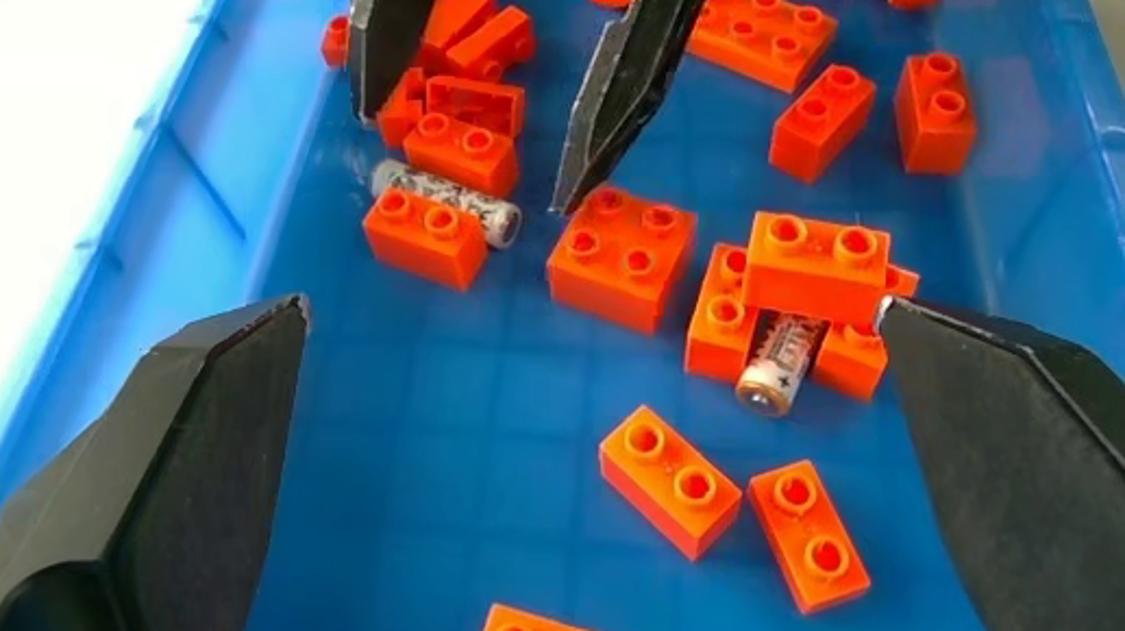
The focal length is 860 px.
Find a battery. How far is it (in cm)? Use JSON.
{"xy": [442, 194], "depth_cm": 23.9}
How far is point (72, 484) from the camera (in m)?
0.062
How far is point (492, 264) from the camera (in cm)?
24.1
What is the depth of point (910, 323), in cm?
9.2
